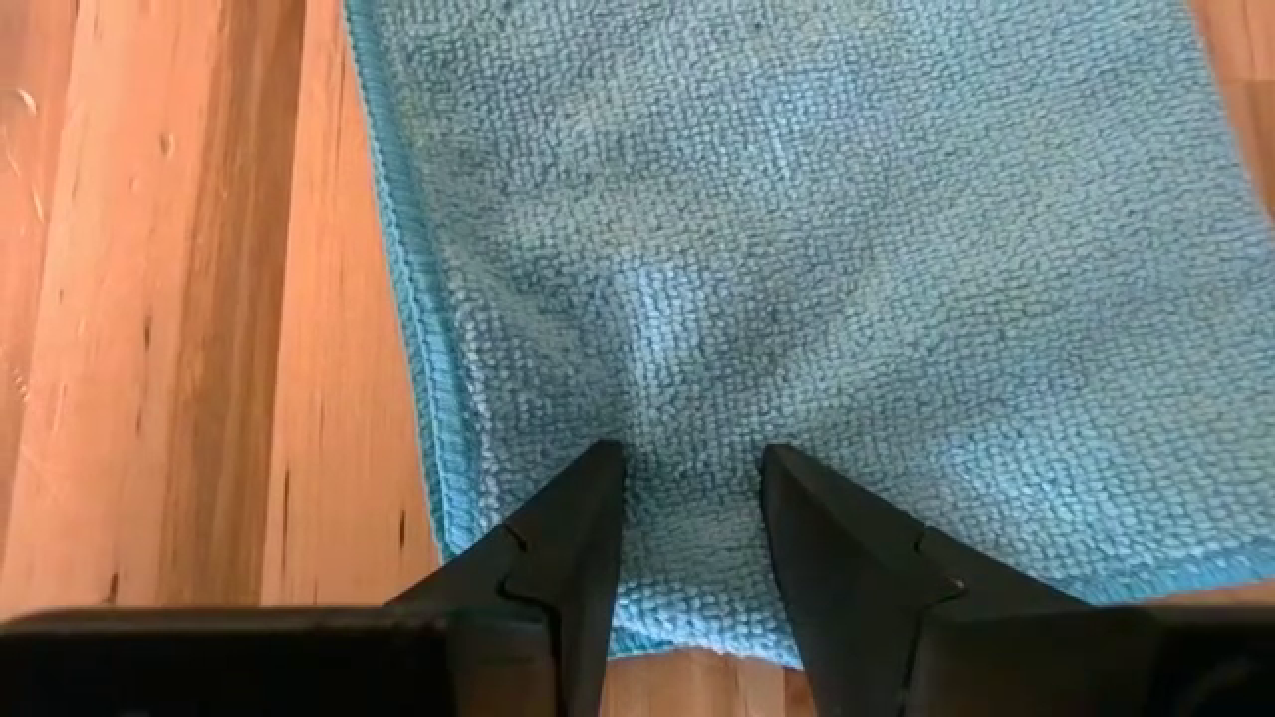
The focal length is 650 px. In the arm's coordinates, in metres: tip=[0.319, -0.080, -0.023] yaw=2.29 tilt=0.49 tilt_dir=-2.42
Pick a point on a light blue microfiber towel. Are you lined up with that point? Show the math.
Light blue microfiber towel: at (861, 230)
Going straight down, the gripper lands at: (701, 476)
Error right in the image ≈ 0.028 m
Error up in the image ≈ 0.042 m
Image right, in the arm's axes = (cos(yaw), sin(yaw)) = (cos(2.29), sin(2.29)) = (-0.659, 0.752)
Image up, in the arm's axes = (-sin(yaw), cos(yaw)) = (-0.752, -0.659)
Move = error right · image right + error up · image up = 0.028 · (-0.659, 0.752) + 0.042 · (-0.752, -0.659) = (-0.050, -0.007) m
Goal = tip + move = (0.319, -0.080) + (-0.050, -0.007) = (0.269, -0.087) m
Length of the move = √((-0.050)² + (-0.007)²) = 0.050 m
Lined up (within 0.02 m)? 0.050 ≥ 0.02, so no
